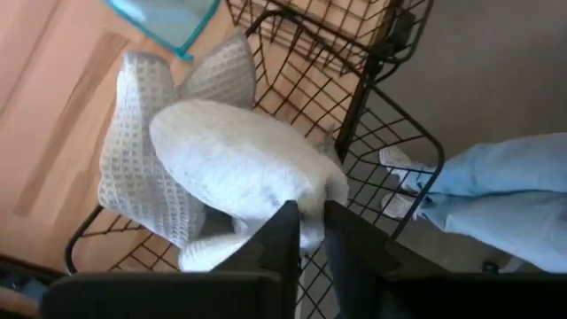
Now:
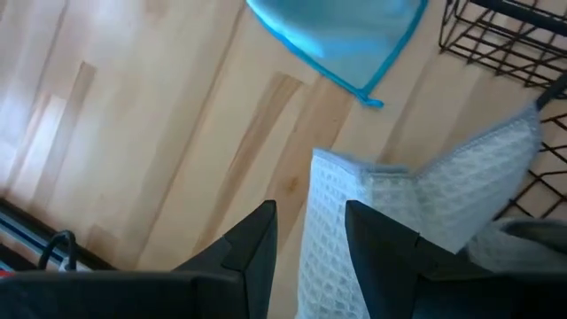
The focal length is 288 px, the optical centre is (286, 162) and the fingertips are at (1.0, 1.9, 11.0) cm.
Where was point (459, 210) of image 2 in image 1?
[203, 90]
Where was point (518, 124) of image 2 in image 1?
[234, 39]
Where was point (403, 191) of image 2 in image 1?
[158, 70]
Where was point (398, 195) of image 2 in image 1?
[154, 71]
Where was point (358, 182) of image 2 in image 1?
[128, 62]
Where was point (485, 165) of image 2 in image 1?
[217, 62]
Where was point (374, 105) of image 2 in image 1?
[187, 58]
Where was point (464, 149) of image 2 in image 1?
[209, 56]
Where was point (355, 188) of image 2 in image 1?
[127, 66]
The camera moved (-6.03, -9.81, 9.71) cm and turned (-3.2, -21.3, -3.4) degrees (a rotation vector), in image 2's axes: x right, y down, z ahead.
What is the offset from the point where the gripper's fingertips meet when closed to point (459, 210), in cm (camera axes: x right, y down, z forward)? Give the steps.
Same point in image 1: (203, 90)
Lens distortion: small
Without the rotation = (203, 90) rotated by (3.2, 21.3, 3.4) degrees = (317, 74)
Shift in x = 317 − 459 = -142 px
Pixels from centre = 317 − 286 = 31 px
Depth = (focal length × move right − pixels from centre × move ahead) / shift = (288 × (-6.03) − 31 × 9.71) / (-142) = (-1736.64 − 301.01) / (-142) = -2037.65 / (-142) = 14.3 cm
Right of the camera = (x − centre x) × depth / focal length = (459 − 286) × 14.3 / 288 = 8.6 cm
Down from the camera = (y − centre y) × depth / focal length = (210 − 162) × 14.3 / 288 = 2.4 cm
From the fingertips = (right, down, depth) − fingertips = (8.6, 2.4, 14.3) − (1.0, 1.9, 11.0) = (7.6, 0.5, 3.3) cm
Would the fingertips close on that exact spot? no
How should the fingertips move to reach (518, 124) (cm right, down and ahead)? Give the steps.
Same point in image 1: (234, 39)
Lens distortion: small
Without the rotation = (234, 39) rotated by (3.2, 21.3, 3.4) degrees = (351, 19)
Shift in x = 351 − 518 = -167 px
Pixels from centre = 351 − 286 = 65 px
Depth = (focal length × move right − pixels from centre × move ahead) / shift = (288 × (-6.03) − 65 × 9.71) / (-167) = (-1736.64 − 631.15) / (-167) = -2367.79 / (-167) = 14.2 cm
Right of the camera ≈ 11.6 cm
Down from the camera ≈ -1.9 cm
From the fingertips = (right, down, depth) − fingertips = (11.6, -1.9, 14.2) − (1.0, 1.9, 11.0) = (10.6, -3.8, 3.2) cm
Would the fingertips close on that exact spot? no
